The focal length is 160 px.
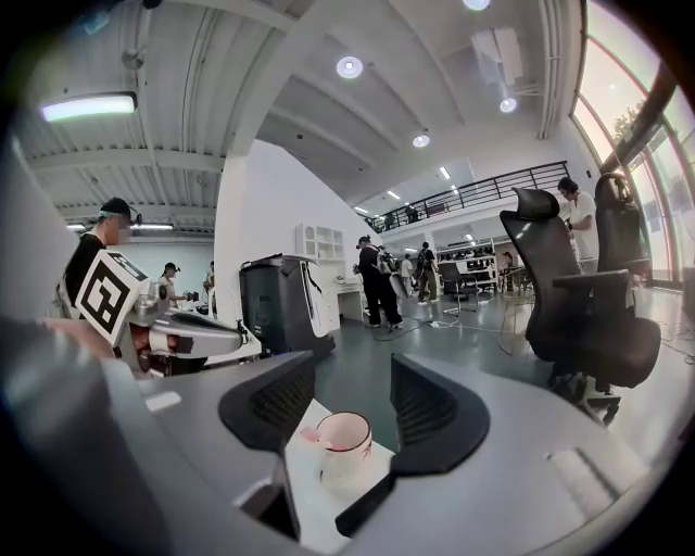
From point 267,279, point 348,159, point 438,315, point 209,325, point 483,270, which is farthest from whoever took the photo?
point 348,159

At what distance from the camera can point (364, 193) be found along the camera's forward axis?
671.4 centimetres

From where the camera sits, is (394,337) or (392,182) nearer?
(394,337)

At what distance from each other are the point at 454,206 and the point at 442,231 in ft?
3.200

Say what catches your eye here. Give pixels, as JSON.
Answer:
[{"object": "toothbrush", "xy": [310, 434]}, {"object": "cup", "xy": [342, 437]}]

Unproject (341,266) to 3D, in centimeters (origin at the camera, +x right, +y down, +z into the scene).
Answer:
(-19.0, -16.6, 344.0)

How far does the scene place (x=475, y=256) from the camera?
4.547m

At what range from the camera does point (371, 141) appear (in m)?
5.172

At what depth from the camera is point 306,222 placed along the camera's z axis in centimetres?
302.3

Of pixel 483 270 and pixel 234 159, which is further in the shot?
pixel 483 270

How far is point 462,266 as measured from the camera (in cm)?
335.6

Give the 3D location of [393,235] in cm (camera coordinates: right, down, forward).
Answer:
(173.5, -158.7, 639.1)

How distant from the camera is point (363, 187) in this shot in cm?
667.5

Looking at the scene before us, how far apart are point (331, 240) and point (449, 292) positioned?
7.976ft

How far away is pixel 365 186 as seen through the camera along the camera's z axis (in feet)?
21.710

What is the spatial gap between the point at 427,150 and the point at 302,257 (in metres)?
6.346

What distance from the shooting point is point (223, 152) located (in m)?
1.536

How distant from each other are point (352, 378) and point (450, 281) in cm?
241.4
